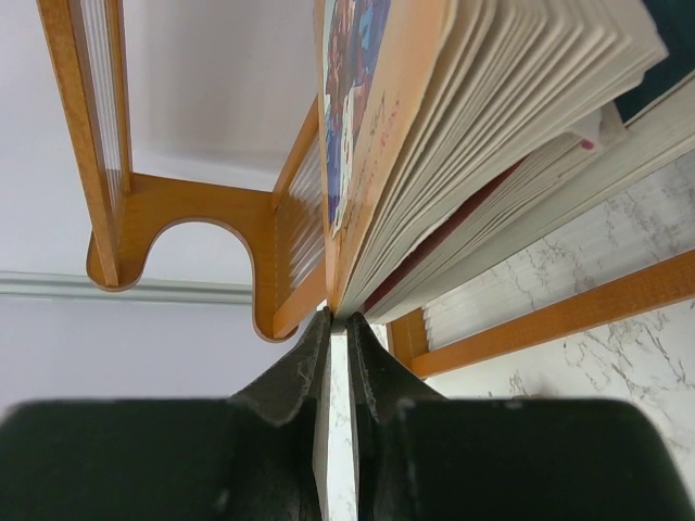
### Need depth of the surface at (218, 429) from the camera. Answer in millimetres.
38 mm

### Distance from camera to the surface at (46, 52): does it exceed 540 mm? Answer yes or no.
no

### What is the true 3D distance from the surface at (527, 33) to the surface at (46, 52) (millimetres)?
342 mm

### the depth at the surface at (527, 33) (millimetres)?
64 mm

